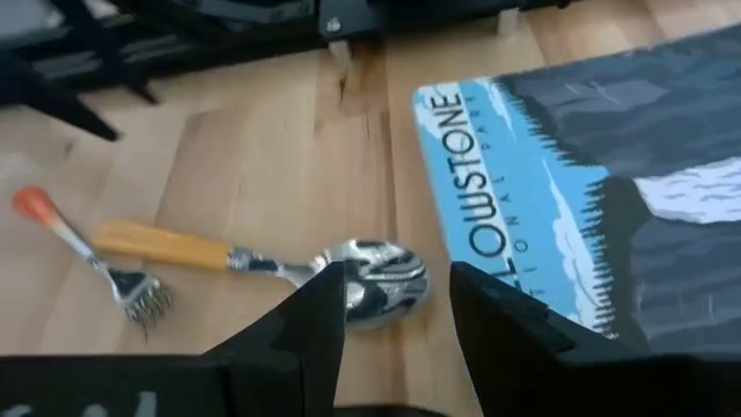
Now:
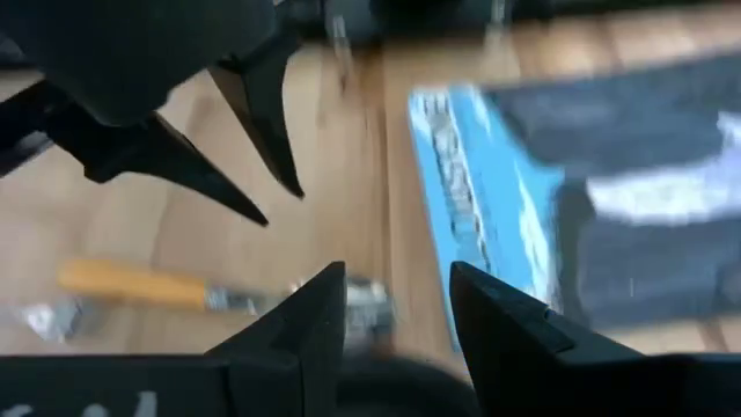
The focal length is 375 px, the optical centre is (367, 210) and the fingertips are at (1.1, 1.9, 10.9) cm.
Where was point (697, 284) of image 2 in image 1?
out of view
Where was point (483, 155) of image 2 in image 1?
[505, 155]
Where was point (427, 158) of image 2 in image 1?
[438, 162]
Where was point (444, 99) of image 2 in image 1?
[454, 92]
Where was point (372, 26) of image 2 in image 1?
[370, 21]
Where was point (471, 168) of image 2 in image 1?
[491, 171]
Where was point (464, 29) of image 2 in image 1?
[475, 16]
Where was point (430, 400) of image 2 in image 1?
out of view
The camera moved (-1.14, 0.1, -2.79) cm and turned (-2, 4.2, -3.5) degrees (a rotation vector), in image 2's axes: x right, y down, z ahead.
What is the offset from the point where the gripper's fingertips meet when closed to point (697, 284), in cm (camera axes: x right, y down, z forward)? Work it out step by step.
Match in image 1: out of view, so can't triangulate
Estimated depth ~ 16.9 cm
Right of the camera ~ 15.1 cm
Down from the camera ~ 3.4 cm
From the fingertips = (right, down, depth) - fingertips = (15.1, 3.4, 16.9) - (1.1, 1.9, 10.9) = (14.0, 1.5, 6.0) cm
Would the fingertips close on that exact spot? no
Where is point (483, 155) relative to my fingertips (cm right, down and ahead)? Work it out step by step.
Match in image 1: (505, 155)
Lens distortion: small
Without the rotation = (505, 155) rotated by (2, -4.2, 3.5) degrees = (479, 151)
Disparity in x = 479 - 483 = -4 px, too small to triangulate
Estimated depth ~ 21.0 cm
Right of the camera = (x - centre x) * depth / focal length = (483 - 367) * 21.0 / 375 = 6.5 cm
Down from the camera = (y - centre y) * depth / focal length = (155 - 210) * 21.0 / 375 = -3.1 cm
From the fingertips = (right, down, depth) - fingertips = (6.5, -3.1, 21.0) - (1.1, 1.9, 10.9) = (5.4, -5.0, 10.1) cm
Would the fingertips close on that exact spot? no
